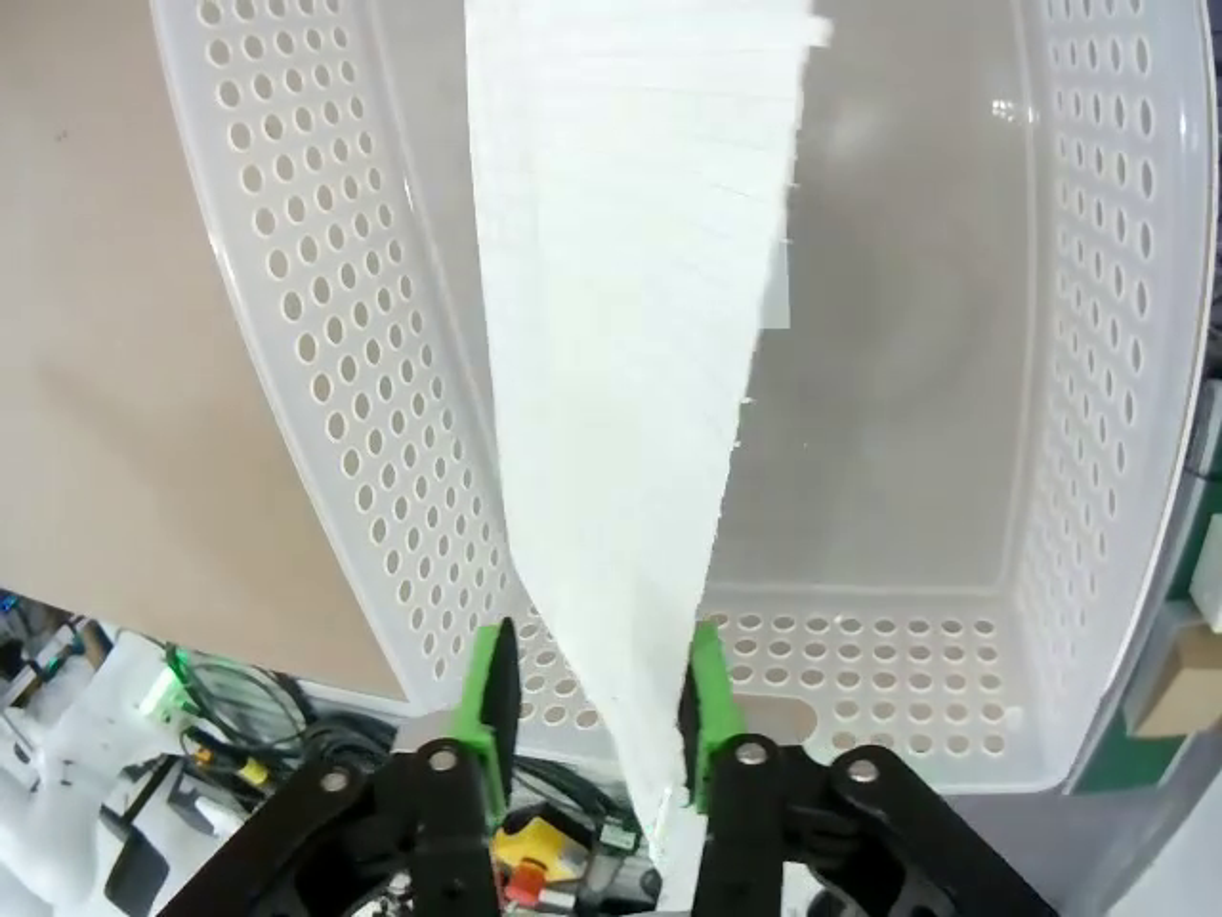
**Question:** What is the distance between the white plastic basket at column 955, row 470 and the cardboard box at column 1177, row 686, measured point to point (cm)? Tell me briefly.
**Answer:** 119.2 centimetres or so.

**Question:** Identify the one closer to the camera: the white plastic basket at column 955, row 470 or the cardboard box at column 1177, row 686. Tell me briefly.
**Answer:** Should be the white plastic basket.

